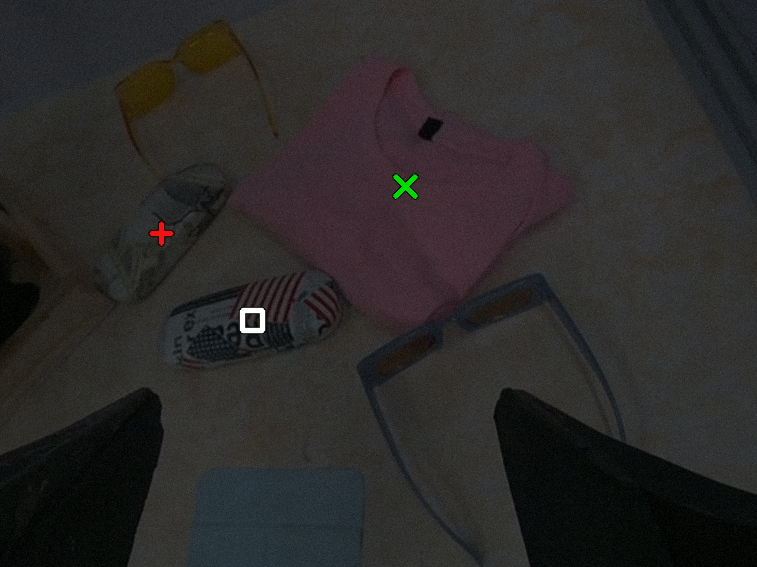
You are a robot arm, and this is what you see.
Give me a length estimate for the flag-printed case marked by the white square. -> 15.5 centimeters.
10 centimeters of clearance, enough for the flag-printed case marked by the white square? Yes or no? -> Yes.
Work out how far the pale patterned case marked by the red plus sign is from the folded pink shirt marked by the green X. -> 22.6 centimeters.
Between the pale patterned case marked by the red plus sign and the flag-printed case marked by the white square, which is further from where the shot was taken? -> The pale patterned case.
